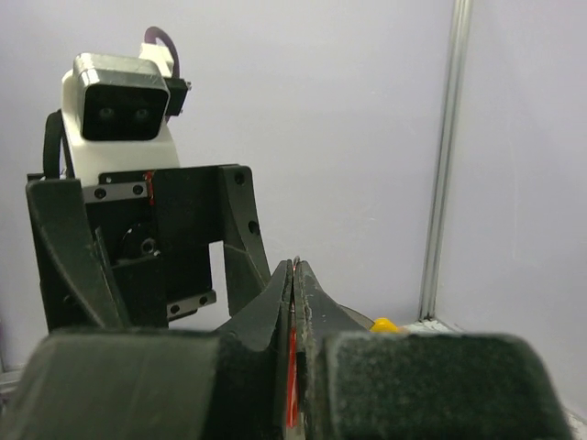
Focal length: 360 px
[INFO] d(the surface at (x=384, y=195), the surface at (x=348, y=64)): 32.7 cm
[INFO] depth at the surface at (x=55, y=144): 22.8 cm
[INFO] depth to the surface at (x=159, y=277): 21.3 cm
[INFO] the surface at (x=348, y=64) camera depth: 81.1 cm
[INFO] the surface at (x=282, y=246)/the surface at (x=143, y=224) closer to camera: the surface at (x=143, y=224)
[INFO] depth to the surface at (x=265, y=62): 75.1 cm
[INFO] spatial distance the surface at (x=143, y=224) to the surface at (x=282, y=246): 64.4 cm
